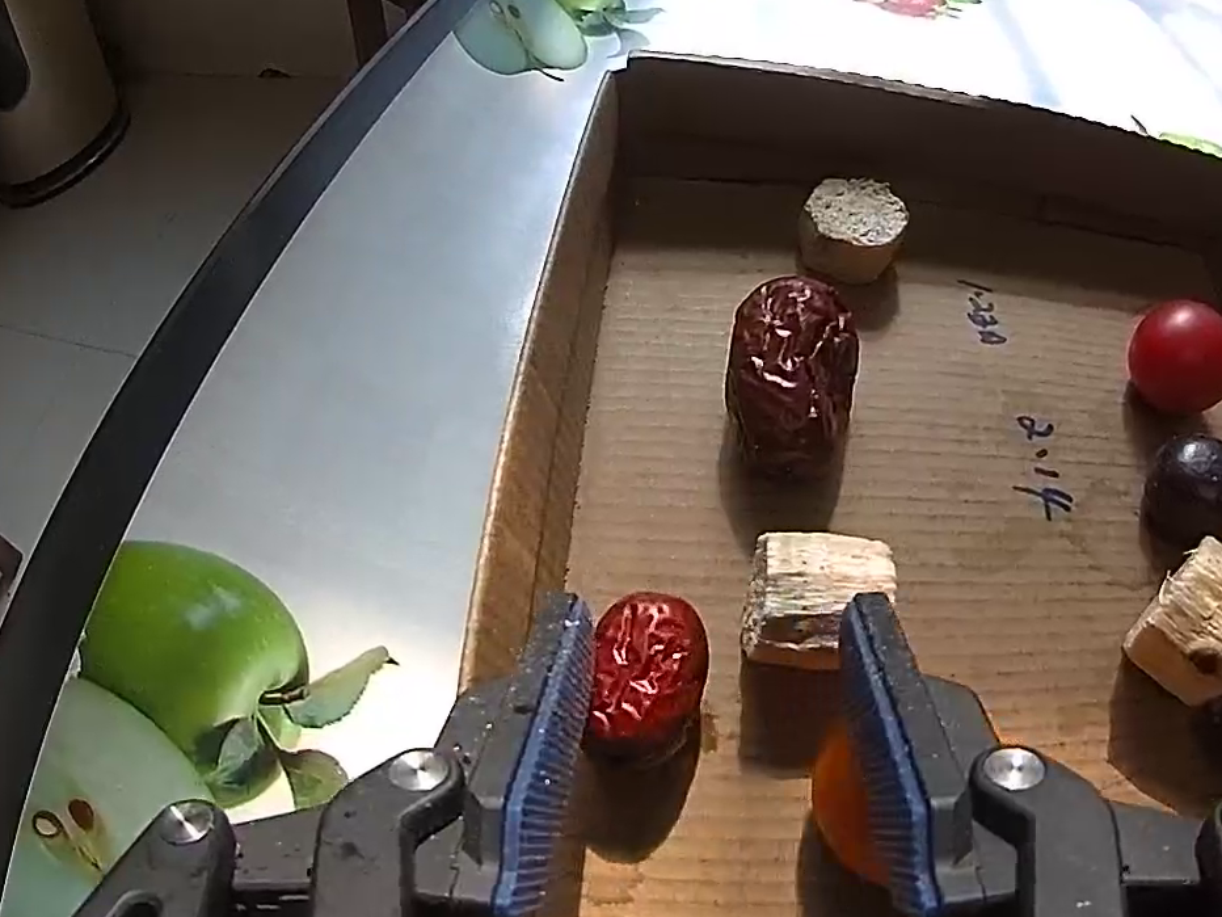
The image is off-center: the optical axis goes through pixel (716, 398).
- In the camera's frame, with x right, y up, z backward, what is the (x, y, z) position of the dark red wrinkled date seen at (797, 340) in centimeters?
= 1.6, 1.2, -15.7
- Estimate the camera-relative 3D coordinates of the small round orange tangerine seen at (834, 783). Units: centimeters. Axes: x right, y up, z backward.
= 1.8, -5.8, -11.2
